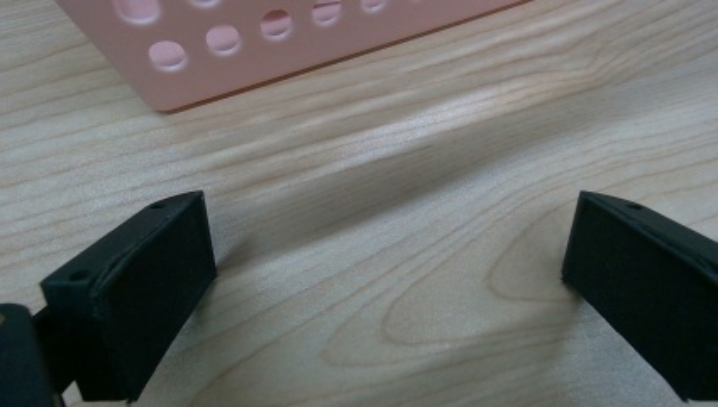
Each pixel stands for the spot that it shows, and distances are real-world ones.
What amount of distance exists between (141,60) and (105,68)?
1.74 inches

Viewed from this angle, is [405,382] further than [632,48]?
No

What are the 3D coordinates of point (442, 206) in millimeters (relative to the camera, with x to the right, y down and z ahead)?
(24, 1, 105)

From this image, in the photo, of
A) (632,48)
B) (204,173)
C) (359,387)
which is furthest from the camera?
(632,48)

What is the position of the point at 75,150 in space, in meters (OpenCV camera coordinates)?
(-0.087, -0.017, 0.112)

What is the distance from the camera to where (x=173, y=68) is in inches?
3.95

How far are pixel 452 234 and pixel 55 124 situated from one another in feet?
0.421

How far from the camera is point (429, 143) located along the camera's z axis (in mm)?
113

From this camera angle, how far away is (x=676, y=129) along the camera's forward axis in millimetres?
116

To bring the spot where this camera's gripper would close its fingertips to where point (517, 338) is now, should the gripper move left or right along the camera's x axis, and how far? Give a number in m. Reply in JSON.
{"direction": "right", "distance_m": 0.030}

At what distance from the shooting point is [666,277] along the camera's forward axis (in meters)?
0.062

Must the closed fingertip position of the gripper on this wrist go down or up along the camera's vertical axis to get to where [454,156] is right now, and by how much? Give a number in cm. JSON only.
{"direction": "up", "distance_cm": 2.2}

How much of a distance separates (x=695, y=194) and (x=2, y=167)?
206mm

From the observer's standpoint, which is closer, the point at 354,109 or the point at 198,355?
the point at 198,355

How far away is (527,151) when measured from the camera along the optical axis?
0.369 ft

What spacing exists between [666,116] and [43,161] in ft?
0.643

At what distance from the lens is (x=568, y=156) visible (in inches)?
4.40

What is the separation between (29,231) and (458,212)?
12.0 centimetres

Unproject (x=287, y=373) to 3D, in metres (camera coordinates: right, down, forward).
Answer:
(-0.017, 0.040, 0.087)

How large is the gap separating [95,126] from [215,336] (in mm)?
79

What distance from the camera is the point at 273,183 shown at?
0.108 m

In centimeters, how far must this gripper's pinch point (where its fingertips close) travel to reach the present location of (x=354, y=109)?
4.0

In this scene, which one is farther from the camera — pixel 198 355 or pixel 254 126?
pixel 254 126

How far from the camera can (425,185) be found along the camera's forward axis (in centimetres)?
10.8

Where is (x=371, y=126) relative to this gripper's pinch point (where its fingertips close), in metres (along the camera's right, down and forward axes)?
(-0.006, -0.032, 0.003)

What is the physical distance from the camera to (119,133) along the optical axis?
0.115 m

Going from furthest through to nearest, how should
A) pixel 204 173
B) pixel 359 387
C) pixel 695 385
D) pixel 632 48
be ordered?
pixel 632 48, pixel 204 173, pixel 359 387, pixel 695 385
